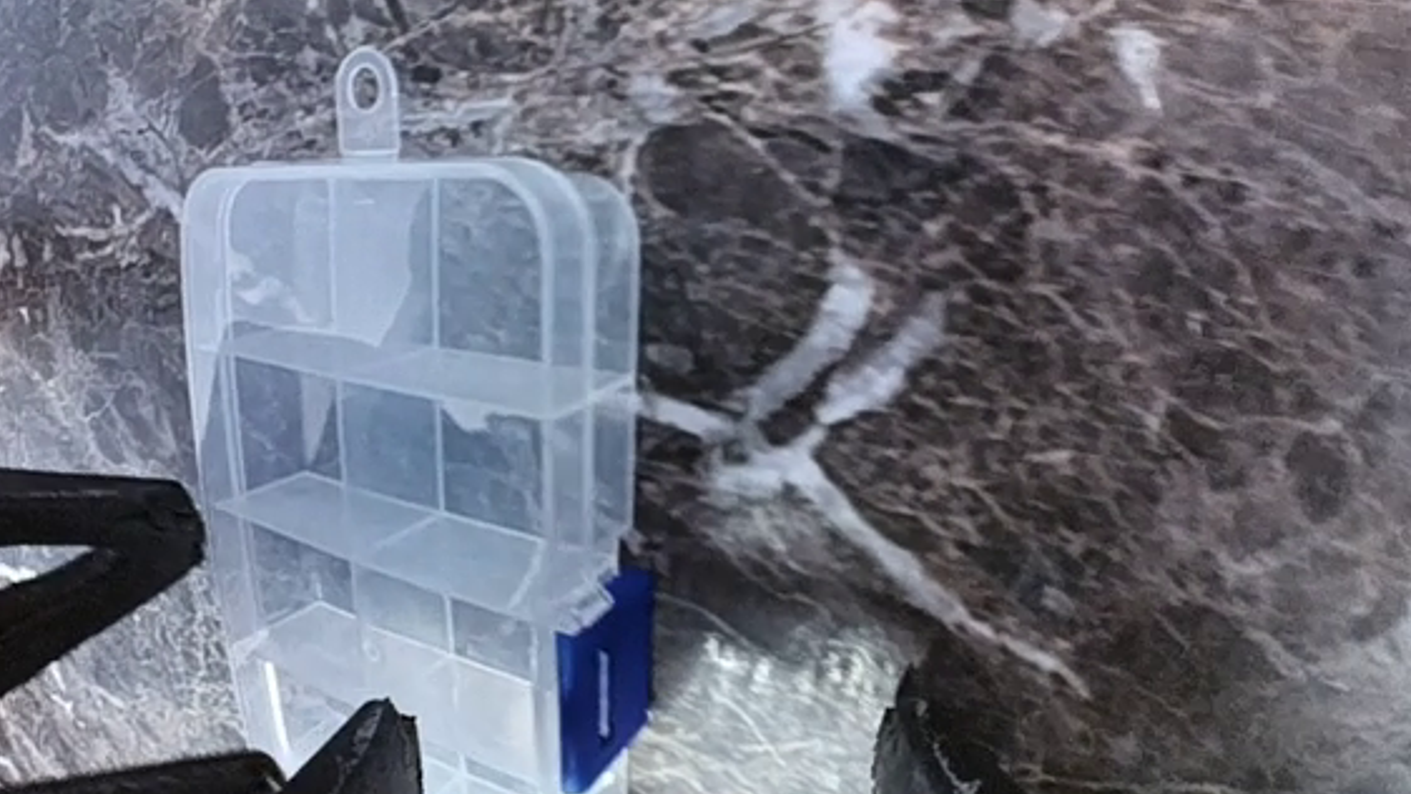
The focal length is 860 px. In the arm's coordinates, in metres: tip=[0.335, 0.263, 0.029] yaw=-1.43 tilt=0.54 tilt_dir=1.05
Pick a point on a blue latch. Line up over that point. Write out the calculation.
Blue latch: at (603, 662)
Going straight down, the gripper lands at: (701, 682)
Gap right in the image ~ -0.008 m
Gap up in the image ~ 0.008 m
Image right, in the arm's axes = (cos(yaw), sin(yaw)) = (cos(-1.43), sin(-1.43)) = (0.140, -0.990)
Image up, in the arm's axes = (-sin(yaw), cos(yaw)) = (0.990, 0.140)
Move = gap right * image right + gap up * image up = -0.008 * (0.140, -0.990) + 0.008 * (0.990, 0.140) = (0.007, 0.009) m
New position = tip + move = (0.335, 0.263) + (0.007, 0.009) = (0.342, 0.272) m
Length of the move = sqrt(0.007**2 + 0.009**2) = 0.011 m
Lined up before moving (within 0.02 m)? 0.011 < 0.02, so yes
